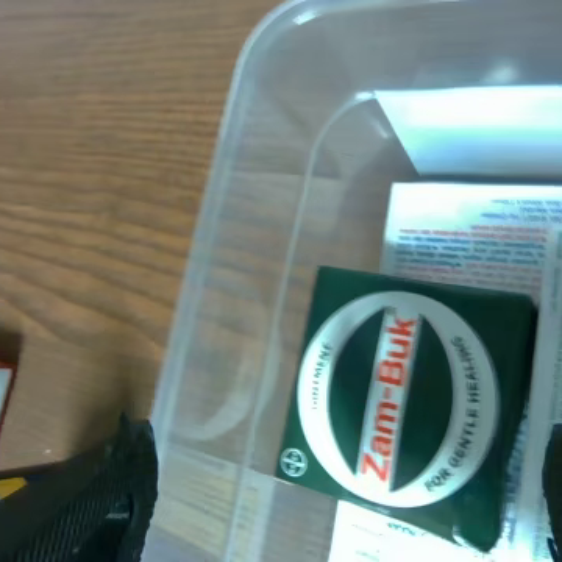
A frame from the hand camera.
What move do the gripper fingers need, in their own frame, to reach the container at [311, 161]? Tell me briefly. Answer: Looks like 1.1 cm left, 4.2 cm up and 7.0 cm forward.
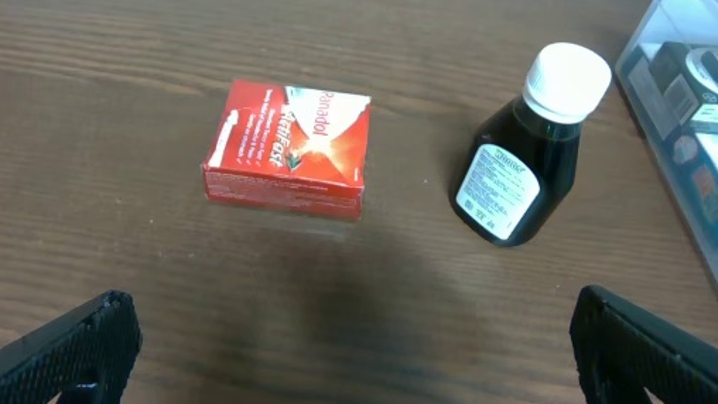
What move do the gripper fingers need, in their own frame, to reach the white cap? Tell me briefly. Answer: Looks like 9.0 cm right, 1.7 cm up and 10.6 cm forward.
